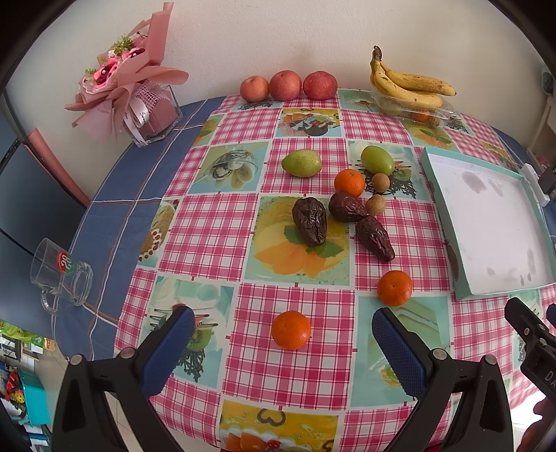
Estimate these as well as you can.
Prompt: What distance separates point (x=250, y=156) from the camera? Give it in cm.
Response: 32.0 cm

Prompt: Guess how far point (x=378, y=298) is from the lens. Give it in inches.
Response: 7.8 in

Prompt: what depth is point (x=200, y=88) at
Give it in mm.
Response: 453 mm

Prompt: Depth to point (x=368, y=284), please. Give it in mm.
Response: 207 mm

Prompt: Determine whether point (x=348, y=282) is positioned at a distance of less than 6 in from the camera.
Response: no

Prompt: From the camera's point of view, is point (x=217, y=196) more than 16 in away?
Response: no

